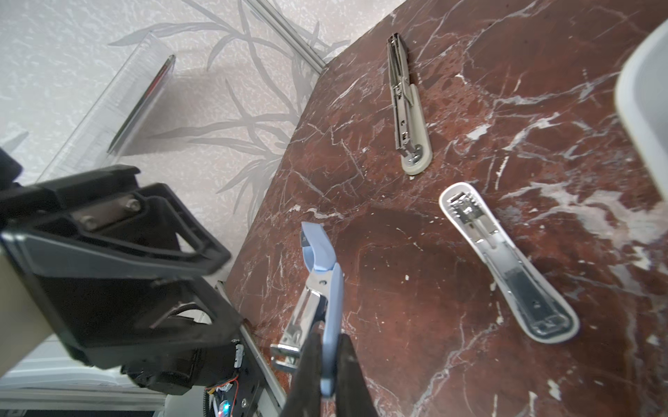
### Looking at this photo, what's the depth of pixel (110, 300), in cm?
13.4 cm

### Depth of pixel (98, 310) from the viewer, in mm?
129 mm

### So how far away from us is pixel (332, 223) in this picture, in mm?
373 mm

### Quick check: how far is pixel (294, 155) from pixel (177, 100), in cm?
32.8 cm

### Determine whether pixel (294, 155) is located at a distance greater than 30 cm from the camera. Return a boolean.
True

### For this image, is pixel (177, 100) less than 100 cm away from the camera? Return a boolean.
True

